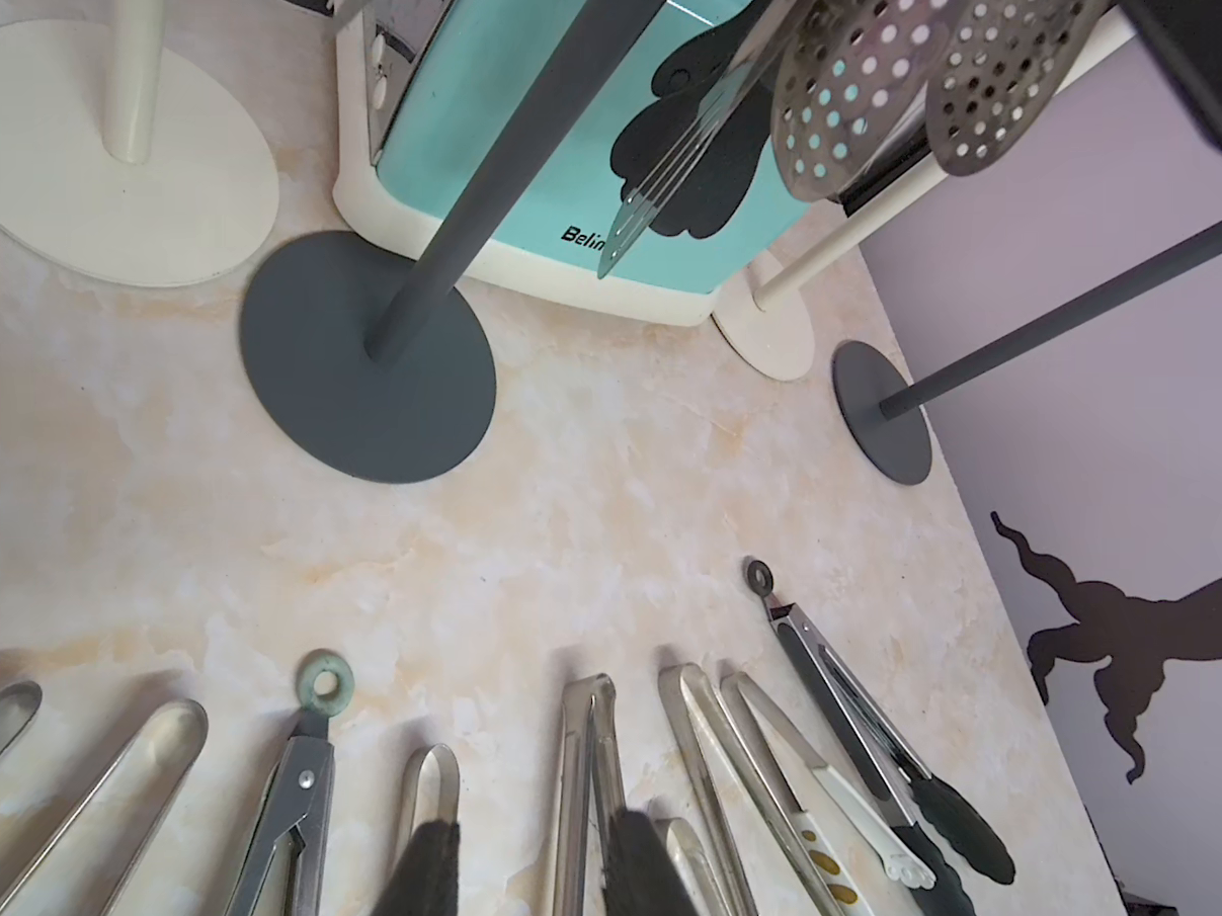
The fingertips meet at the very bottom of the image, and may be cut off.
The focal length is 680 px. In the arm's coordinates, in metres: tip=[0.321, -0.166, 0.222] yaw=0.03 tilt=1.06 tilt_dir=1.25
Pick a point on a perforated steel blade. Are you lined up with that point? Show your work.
Perforated steel blade: pixel (874, 35)
Where the gripper would land, going straight down: (246, 858)
Offset right in the picture ≈ 0.050 m
Offset up in the picture ≈ 0.143 m
Picture right, in the arm's axes = (cos(yaw), sin(yaw)) = (cos(0.03), sin(0.03)) = (1.000, 0.030)
Picture up, in the arm's axes = (-sin(yaw), cos(yaw)) = (-0.030, 1.000)
Move = offset right × picture right + offset up × picture up = 0.050 × (1.000, 0.030) + 0.143 × (-0.030, 1.000) = (0.046, 0.144) m
New position = tip + move = (0.321, -0.166) + (0.046, 0.144) = (0.367, -0.022) m
Distance to move = √(0.046² + 0.144²) = 0.151 m
Lined up (within 0.02 m)? 0.151 ≥ 0.02, so no
